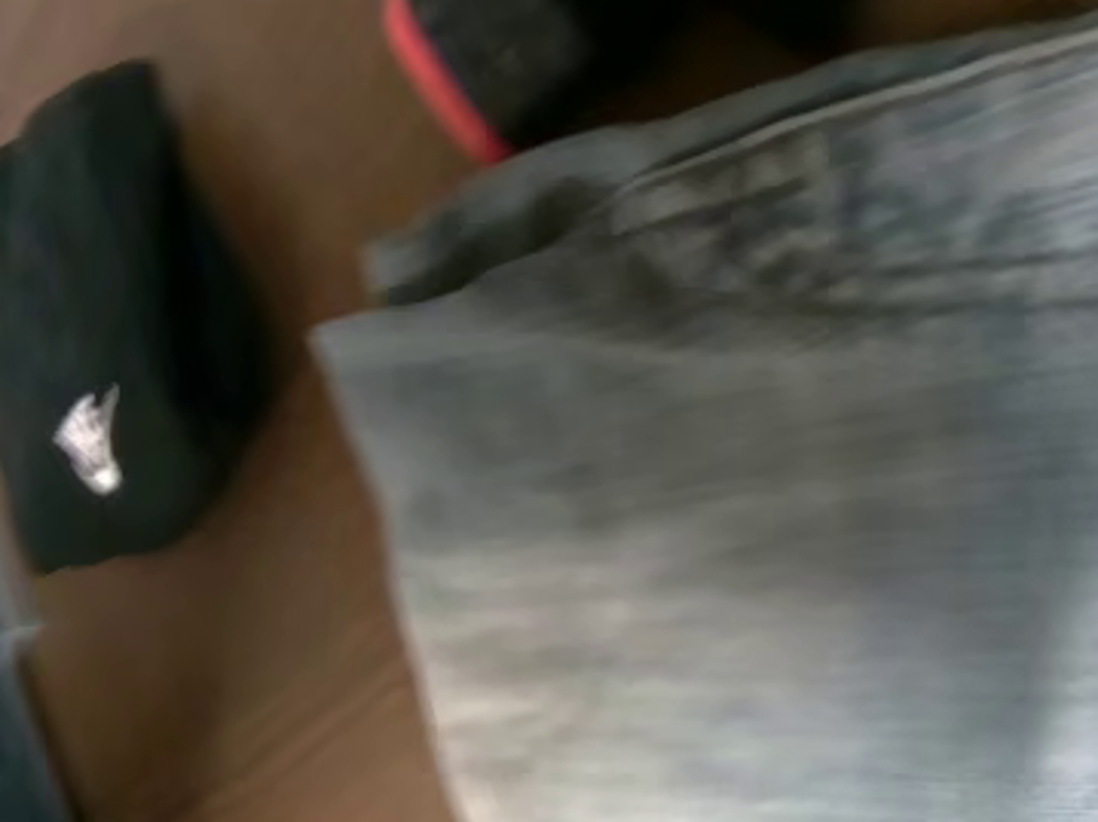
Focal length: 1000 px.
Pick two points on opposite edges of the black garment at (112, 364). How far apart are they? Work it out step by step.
Actual size ≈ 15.9 cm
Edges: (15, 142), (185, 528)
Size in the image = sqrt((185 - 15)^2 + (528 - 142)^2) = 422 px
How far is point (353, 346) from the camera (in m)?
0.22
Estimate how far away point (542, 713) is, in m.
0.22
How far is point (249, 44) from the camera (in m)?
0.33
